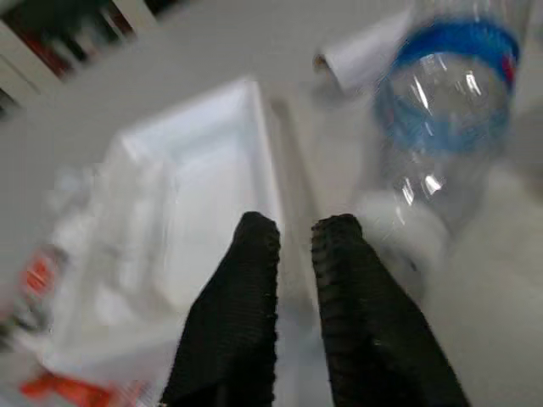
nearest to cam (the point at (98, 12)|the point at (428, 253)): The point at (428, 253).
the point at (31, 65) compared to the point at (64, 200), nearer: The point at (64, 200).
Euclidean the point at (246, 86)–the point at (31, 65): 896 millimetres.
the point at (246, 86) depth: 216 millimetres.
